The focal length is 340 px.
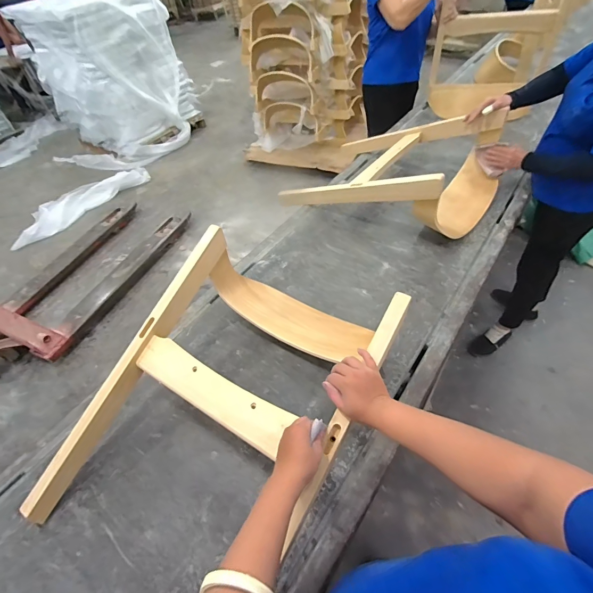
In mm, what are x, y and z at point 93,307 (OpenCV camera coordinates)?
(-1208, 65, 2022)

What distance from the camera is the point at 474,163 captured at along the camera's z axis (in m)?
1.252

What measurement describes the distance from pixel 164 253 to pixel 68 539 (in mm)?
1865

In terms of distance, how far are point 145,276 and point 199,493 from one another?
5.936ft

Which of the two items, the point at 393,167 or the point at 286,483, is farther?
the point at 393,167

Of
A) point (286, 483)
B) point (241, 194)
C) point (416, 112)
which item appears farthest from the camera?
point (241, 194)

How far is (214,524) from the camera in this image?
678 mm

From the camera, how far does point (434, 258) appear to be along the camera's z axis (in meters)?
1.088

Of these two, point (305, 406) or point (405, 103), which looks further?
point (405, 103)

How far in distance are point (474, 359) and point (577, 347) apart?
471 mm

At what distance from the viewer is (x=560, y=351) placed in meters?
1.586

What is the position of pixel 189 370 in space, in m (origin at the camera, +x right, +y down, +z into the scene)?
(-0.227, 0.158, 0.722)

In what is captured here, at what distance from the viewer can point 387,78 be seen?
1840 millimetres

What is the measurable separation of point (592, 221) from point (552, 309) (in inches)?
24.51

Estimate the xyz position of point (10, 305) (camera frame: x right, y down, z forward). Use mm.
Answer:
(-1703, 55, 2017)

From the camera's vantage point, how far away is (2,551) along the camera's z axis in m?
0.706

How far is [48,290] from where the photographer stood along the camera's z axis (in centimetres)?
212.0

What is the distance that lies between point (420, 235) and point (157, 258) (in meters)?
1.788

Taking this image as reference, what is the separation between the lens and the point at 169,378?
0.727 meters

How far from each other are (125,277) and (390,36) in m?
2.008

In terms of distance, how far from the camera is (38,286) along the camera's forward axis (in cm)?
212.7

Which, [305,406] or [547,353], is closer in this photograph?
[305,406]

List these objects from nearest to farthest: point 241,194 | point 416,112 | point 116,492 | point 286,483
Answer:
point 286,483, point 116,492, point 416,112, point 241,194
